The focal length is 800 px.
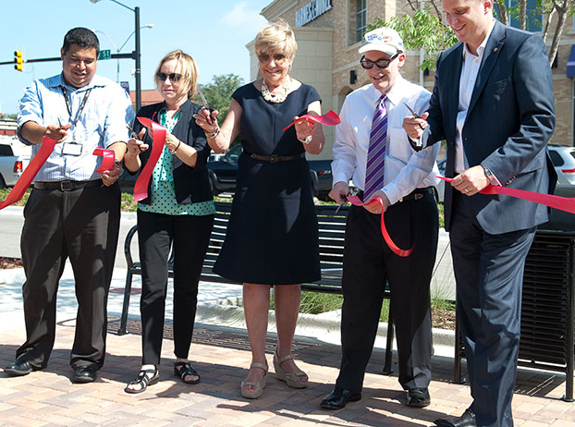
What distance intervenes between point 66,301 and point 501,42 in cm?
554

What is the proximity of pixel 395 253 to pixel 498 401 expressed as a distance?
1.03 m

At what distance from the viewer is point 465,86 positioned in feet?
13.6

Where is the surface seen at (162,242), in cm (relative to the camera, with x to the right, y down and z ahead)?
(-82, 19, 517)

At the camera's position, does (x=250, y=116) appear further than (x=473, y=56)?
Yes

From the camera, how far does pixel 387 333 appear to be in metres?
5.46

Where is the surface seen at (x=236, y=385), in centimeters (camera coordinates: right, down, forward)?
(-33, 109, 507)

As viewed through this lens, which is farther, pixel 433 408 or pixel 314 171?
pixel 314 171

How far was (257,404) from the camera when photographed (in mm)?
4686

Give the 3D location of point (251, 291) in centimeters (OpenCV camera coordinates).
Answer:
(-22, 49, 497)

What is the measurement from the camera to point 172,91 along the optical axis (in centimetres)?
510

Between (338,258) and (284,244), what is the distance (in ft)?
4.27

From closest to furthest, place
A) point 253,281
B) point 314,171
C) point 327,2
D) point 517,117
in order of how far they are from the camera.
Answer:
point 517,117, point 253,281, point 314,171, point 327,2

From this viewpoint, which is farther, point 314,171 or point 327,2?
point 327,2

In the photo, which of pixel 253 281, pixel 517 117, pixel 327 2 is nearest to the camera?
pixel 517 117

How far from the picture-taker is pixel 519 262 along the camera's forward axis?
3958 millimetres

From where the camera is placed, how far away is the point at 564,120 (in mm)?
24721

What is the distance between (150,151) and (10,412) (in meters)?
1.82

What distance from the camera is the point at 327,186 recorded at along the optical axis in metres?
20.8

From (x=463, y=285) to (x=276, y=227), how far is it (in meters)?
1.26

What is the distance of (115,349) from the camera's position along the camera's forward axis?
19.8 ft

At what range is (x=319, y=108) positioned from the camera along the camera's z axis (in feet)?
16.0

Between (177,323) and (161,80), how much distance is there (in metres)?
1.61
